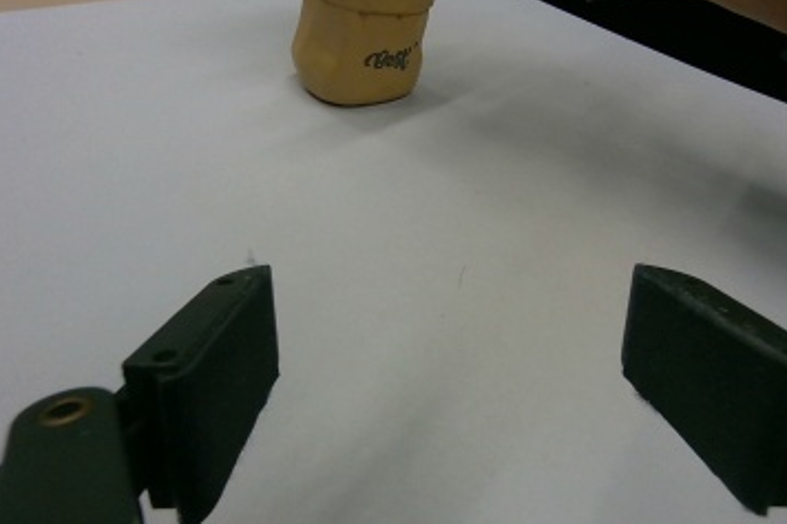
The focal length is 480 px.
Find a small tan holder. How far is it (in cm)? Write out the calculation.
Pixel: (359, 32)
Endpoints: (292, 49), (421, 49)
Span in the image = 421 − 292 = 129 px
True span ≈ 8.0 cm
Distance from the camera = focal length × true span ÷ span in the image = 480 × 8.0 ÷ 129 = 29.8 cm
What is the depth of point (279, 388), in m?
0.167
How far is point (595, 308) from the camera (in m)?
0.222
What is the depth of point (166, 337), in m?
0.070
